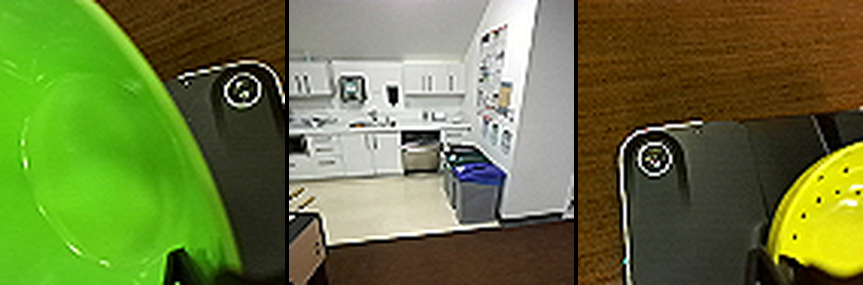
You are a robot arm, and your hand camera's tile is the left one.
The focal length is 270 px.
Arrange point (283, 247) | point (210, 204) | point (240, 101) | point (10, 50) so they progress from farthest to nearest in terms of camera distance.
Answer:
point (240, 101), point (283, 247), point (10, 50), point (210, 204)

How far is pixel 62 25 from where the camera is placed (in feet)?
0.411

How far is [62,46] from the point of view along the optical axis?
0.465 ft

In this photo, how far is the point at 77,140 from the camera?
0.172m

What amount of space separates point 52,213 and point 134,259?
6.1 cm

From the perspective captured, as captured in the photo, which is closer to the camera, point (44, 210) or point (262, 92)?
point (44, 210)

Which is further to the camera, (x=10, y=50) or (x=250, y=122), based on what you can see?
(x=250, y=122)

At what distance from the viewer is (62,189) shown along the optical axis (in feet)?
0.579

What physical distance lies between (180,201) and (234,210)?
28.0cm

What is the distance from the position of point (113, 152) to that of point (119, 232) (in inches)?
1.91

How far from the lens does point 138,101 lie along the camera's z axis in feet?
0.480

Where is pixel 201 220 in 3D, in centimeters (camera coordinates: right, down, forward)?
(2.8, 3.7, 13.0)

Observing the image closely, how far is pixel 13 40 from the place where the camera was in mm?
145

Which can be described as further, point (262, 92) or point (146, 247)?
point (262, 92)

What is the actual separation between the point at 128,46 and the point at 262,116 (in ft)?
1.179

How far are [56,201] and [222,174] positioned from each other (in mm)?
293

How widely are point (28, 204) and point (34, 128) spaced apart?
50 mm

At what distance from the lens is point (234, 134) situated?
41.7cm

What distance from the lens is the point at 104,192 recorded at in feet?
0.558

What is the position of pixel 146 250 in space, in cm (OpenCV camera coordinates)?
(0.3, 6.4, 16.3)

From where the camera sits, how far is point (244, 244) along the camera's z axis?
387 mm

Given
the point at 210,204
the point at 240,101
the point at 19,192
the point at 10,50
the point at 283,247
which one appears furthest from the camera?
the point at 240,101

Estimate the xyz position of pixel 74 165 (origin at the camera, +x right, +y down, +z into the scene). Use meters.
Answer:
(-0.043, 0.014, 0.173)
